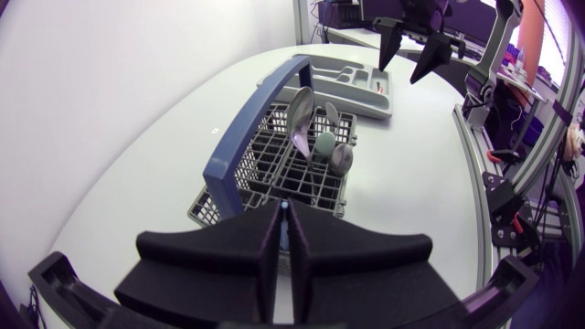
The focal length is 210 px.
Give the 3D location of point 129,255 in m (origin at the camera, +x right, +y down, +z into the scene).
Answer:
(-0.284, 0.196, 0.264)

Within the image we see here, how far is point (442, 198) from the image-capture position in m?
0.29

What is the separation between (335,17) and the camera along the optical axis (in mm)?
1210

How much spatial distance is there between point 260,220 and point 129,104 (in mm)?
650

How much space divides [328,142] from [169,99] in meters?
0.64

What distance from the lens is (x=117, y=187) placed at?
388mm

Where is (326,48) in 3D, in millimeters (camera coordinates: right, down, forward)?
(208, -487, 912)

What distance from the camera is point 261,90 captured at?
165 millimetres

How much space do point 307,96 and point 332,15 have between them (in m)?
1.40

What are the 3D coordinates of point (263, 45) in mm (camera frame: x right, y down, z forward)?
(-116, -597, 1084)

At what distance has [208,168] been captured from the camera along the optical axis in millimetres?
120

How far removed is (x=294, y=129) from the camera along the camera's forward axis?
0.20 m

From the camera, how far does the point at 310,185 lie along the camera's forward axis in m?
0.21

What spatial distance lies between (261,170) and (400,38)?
299mm

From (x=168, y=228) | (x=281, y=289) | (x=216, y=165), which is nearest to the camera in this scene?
(x=216, y=165)

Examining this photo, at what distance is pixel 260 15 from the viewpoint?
97.5 centimetres

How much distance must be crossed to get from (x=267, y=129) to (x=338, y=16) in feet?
4.35

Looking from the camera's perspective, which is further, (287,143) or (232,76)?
(232,76)

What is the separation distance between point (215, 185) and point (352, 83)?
515 mm

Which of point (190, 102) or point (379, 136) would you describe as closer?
point (379, 136)

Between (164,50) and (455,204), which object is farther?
(164,50)

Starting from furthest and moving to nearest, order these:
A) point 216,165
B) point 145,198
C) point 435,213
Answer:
point 145,198
point 435,213
point 216,165

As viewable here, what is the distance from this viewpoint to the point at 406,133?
0.42m
